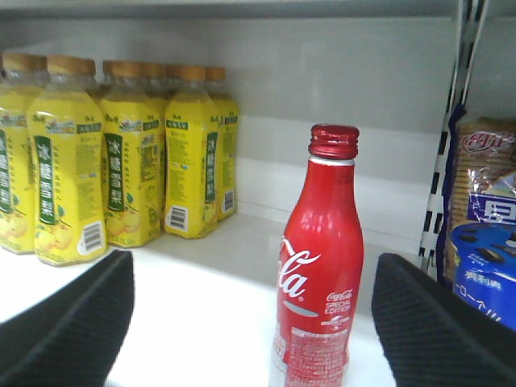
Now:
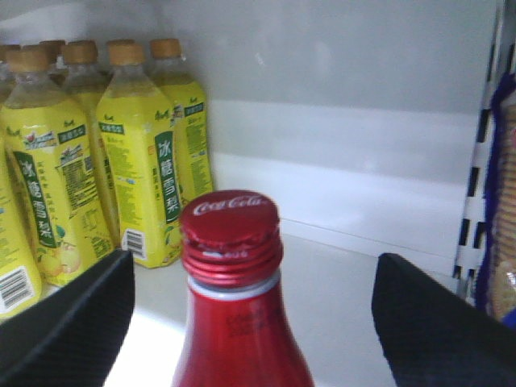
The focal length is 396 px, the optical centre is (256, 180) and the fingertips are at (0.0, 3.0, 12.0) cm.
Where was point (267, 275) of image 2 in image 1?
[351, 156]
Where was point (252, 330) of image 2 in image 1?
[342, 183]
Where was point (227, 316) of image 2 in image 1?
[332, 173]
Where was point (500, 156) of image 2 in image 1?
[453, 157]
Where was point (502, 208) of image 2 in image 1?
[455, 190]
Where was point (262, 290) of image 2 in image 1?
[349, 163]
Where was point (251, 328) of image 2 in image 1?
[342, 181]
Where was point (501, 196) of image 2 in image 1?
[454, 182]
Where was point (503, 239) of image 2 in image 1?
[455, 211]
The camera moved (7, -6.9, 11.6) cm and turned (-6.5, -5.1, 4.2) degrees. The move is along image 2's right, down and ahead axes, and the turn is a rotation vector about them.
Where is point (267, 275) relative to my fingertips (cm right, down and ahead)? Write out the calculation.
Match in image 1: (351, 156)
Lens distortion: small
Without the rotation = (351, 156) rotated by (6.5, 5.1, -4.2) degrees = (387, 101)
Shift in y = 101 - 275 = -174 px
Pixels from centre = 101 - 180 = -79 px
Depth = (focal length * move down - pixels from centre * move ahead) / shift = (396 * (-6.9) - (-79) * 11.6) / (-174) = (-2732.4 - (-916.4)) / (-174) = -1816 / (-174) = 10.4 cm
Right of the camera = (x - centre x) * depth / focal length = (267 - 256) * 10.4 / 396 = 0.3 cm
Down from the camera = (y - centre y) * depth / focal length = (275 - 180) * 10.4 / 396 = 2.5 cm
Offset = (right, down, depth) - fingertips = (0.3, 2.5, 10.4) - (0.0, 3.0, 12.0) = (0.3, -0.5, -1.6) cm
Between the fingers? maybe
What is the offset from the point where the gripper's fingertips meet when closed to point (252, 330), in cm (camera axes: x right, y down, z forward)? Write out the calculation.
Match in image 1: (342, 183)
Lens distortion: small
Without the rotation = (342, 183) rotated by (6.5, 5.1, -4.2) degrees = (379, 130)
Shift in y = 130 - 330 = -200 px
Pixels from centre = 130 - 180 = -50 px
Depth = (focal length * move down - pixels from centre * move ahead) / shift = (396 * (-6.9) - (-50) * 11.6) / (-200) = (-2732.4 - (-580)) / (-200) = -2152.4 / (-200) = 10.8 cm
Right of the camera = (x - centre x) * depth / focal length = (252 - 256) * 10.8 / 396 = -0.1 cm
Down from the camera = (y - centre y) * depth / focal length = (330 - 180) * 10.8 / 396 = 4.1 cm
Offset = (right, down, depth) - fingertips = (-0.1, 4.1, 10.8) - (0.0, 3.0, 12.0) = (-0.1, 1.1, -1.2) cm
Between the fingers? yes
